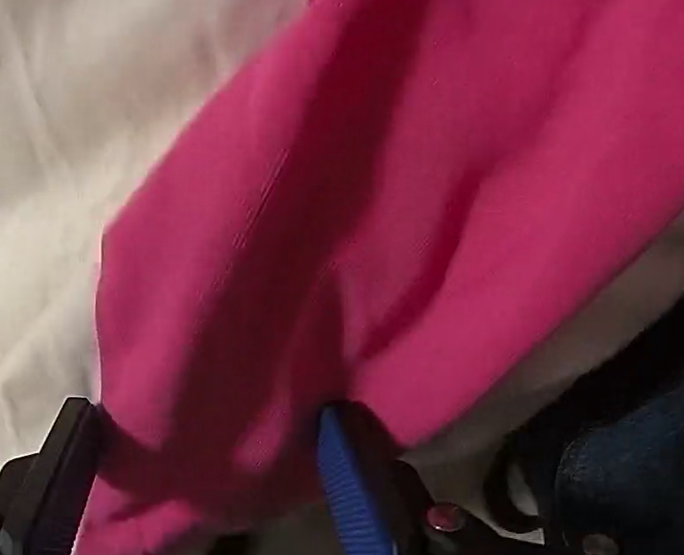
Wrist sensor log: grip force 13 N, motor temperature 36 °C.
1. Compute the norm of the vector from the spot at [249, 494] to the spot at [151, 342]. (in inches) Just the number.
1.9
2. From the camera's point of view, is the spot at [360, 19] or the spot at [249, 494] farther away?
spot at [249, 494]
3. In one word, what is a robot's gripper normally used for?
Grasping
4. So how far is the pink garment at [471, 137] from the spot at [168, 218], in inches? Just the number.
2.3
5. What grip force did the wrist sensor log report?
13 N
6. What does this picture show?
A gripper with black and blue jaws is at a piece of bright pink fabric lying over a cream-colored cloth, with a dark blue and black item at the lower right.
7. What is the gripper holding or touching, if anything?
Pink fabric
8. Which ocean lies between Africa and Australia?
The Indian Ocean lies between Africa and Australia.
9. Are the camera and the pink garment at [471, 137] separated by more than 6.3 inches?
no
